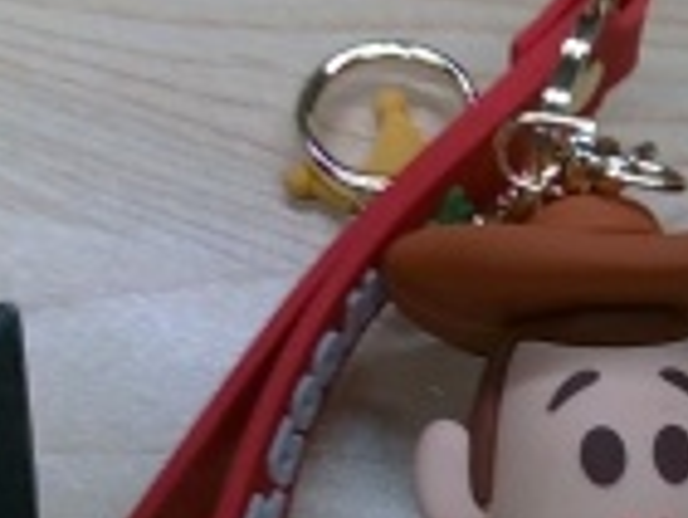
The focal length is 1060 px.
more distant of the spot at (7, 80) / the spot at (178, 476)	the spot at (7, 80)
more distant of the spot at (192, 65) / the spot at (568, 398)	the spot at (192, 65)
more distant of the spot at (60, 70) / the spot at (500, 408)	the spot at (60, 70)
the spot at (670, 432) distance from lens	9.2 centimeters
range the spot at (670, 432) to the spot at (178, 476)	4.4 centimeters
